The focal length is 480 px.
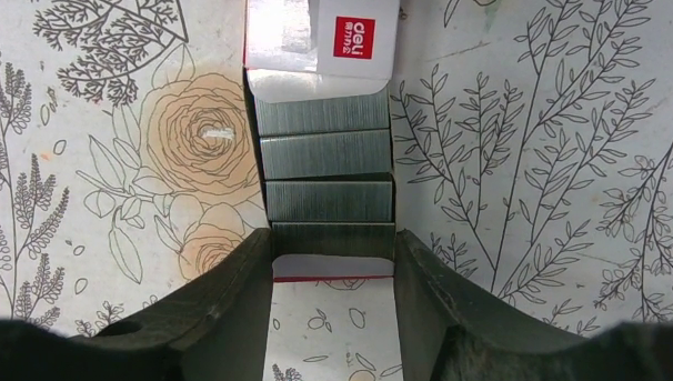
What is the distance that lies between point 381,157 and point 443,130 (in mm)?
23

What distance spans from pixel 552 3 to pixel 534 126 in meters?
0.03

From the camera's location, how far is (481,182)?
145 millimetres

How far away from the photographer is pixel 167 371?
5.2cm

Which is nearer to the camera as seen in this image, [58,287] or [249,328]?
[249,328]

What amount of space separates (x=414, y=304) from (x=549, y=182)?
0.234 ft

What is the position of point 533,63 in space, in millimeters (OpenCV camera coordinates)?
(55, -36, 134)

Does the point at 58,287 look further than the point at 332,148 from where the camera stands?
Yes

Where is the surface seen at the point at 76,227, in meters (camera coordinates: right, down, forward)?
(-0.083, 0.012, 0.153)

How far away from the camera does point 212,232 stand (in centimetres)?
15.3

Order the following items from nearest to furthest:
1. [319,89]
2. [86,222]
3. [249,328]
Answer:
[249,328] < [319,89] < [86,222]

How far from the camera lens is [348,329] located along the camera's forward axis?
16.3cm

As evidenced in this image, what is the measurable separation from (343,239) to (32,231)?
10.1 cm

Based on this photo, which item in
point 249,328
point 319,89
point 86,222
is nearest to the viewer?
point 249,328

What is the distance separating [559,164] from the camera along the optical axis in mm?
143

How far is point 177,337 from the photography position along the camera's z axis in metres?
0.07

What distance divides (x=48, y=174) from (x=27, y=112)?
0.064ft

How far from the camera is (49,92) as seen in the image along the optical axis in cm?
13.9

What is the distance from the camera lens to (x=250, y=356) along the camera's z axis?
0.10 meters

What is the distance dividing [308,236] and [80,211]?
2.92 inches

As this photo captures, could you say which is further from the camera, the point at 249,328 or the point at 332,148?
the point at 332,148

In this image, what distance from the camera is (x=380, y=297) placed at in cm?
15.9

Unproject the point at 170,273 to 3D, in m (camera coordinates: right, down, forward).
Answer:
(-0.054, 0.027, 0.158)
